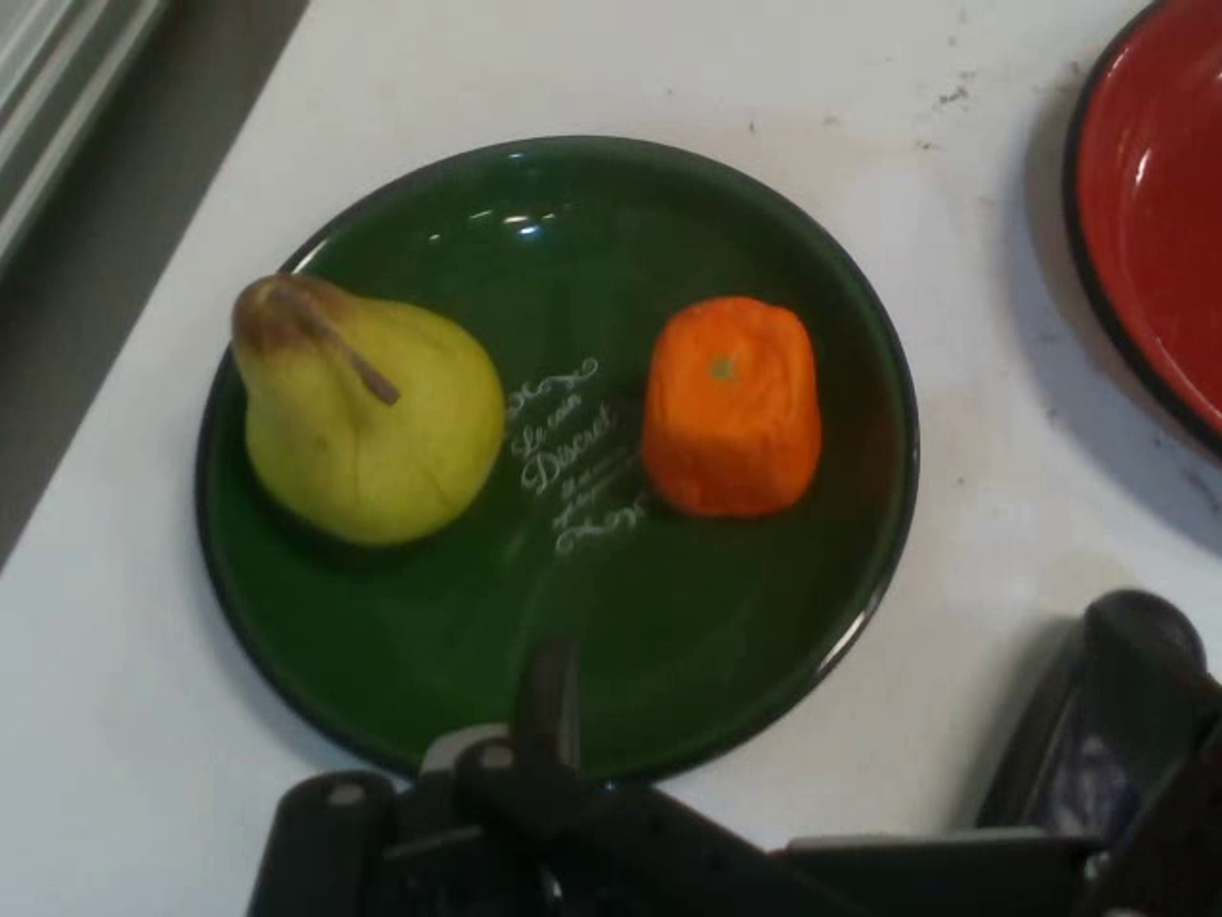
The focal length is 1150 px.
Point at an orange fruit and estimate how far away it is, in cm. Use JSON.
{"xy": [730, 405], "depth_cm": 33.7}
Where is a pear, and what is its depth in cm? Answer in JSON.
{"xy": [361, 430], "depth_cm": 32.1}
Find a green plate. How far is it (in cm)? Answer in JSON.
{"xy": [422, 650], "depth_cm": 36.2}
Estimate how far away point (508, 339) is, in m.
0.405
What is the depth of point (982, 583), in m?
0.361
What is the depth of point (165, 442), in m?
0.397
